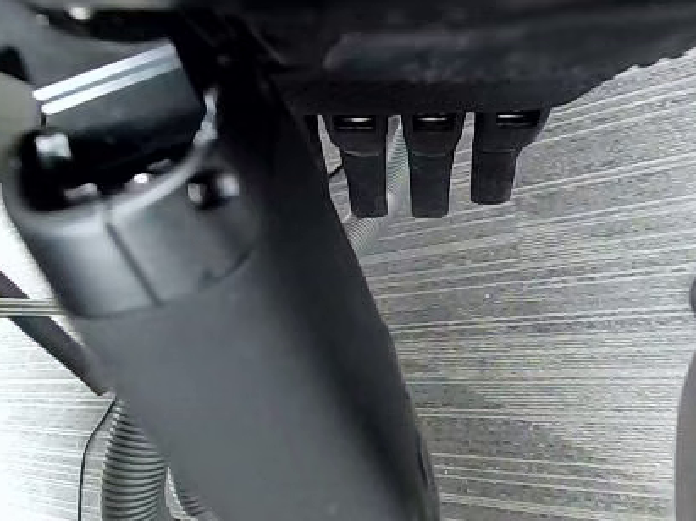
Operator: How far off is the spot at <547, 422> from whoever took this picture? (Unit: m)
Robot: 0.60
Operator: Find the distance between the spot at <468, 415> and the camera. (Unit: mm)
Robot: 659
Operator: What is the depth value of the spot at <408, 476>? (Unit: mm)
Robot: 83
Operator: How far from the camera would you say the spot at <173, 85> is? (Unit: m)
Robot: 0.06
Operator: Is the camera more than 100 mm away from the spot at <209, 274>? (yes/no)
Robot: no
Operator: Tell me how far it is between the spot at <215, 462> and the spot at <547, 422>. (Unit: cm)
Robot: 61
